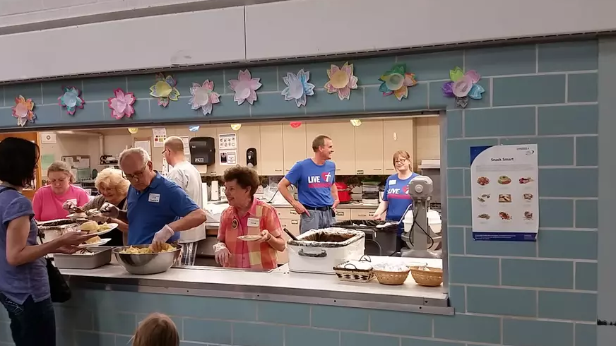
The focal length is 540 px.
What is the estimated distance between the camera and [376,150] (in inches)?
284

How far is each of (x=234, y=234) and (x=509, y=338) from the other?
182cm

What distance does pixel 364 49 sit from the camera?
8.26 feet

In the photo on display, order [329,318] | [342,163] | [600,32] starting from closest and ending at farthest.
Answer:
[600,32] → [329,318] → [342,163]

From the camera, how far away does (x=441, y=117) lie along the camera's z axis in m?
2.52

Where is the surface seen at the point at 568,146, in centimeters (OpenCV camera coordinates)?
(112, -11, 232)

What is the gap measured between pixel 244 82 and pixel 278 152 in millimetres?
4818

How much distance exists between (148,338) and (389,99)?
1.50 metres

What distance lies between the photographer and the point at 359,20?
2.52 m

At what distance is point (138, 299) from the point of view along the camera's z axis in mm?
3069

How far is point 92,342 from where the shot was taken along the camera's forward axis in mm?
3195

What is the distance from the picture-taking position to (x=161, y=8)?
2.93m

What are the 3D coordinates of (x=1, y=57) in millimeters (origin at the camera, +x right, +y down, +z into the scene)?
(-1837, -691, 3253)

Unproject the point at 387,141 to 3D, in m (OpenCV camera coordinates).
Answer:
(1.05, -0.42, 7.16)

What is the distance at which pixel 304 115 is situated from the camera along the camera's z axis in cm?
272

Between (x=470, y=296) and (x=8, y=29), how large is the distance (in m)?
3.07

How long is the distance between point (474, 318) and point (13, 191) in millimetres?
2341

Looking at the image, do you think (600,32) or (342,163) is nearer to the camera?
(600,32)

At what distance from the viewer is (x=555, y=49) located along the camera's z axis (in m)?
2.32

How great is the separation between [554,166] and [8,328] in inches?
130

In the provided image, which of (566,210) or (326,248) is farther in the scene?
(326,248)

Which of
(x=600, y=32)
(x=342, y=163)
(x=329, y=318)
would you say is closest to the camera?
(x=600, y=32)

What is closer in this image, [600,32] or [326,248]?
[600,32]
